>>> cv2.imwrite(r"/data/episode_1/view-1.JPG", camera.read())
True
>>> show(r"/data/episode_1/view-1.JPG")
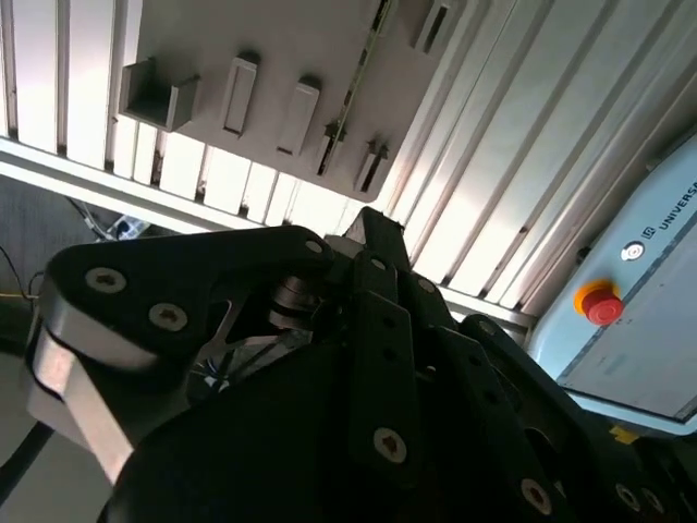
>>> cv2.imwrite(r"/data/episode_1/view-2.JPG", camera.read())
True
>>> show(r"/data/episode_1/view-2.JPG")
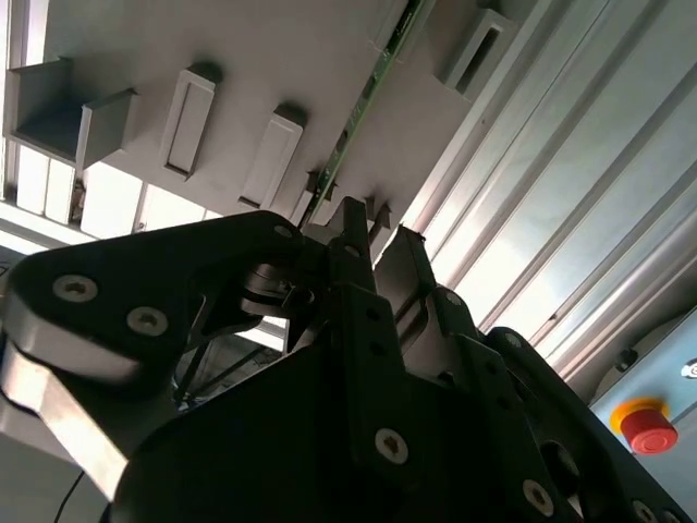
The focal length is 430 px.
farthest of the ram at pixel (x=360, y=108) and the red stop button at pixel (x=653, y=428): The red stop button.
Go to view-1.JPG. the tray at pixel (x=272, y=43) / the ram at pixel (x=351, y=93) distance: 0.06 m.
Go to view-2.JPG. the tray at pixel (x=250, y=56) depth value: 0.21 m.
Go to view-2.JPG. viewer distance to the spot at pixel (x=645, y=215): 0.25 m.
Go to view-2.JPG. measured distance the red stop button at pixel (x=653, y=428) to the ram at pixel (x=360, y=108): 0.26 m.
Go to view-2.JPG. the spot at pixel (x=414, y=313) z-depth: 0.12 m.
